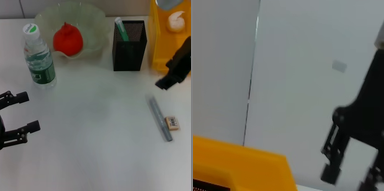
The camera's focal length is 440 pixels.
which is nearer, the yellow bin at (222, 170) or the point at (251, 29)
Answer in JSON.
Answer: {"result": "yellow bin at (222, 170)"}
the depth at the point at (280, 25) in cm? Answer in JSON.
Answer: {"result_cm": 95.4}
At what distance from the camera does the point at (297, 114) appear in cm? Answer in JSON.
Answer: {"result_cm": 95.3}
